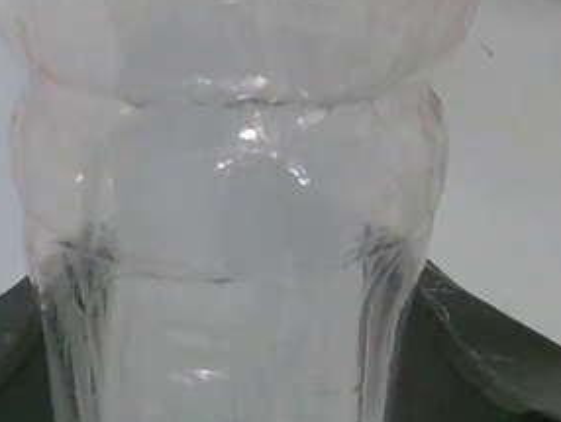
(1) What depth does the camera see point <475, 122> at (millimeters)? Roughly is fine.
Solution: 368 mm
(2) What depth does the camera see point <499, 53> at (millimeters)? Roughly is fine.
Solution: 365 mm
(3) What depth does the camera see point <485, 140> at (millimeters)? Roughly is fine.
Solution: 365 mm
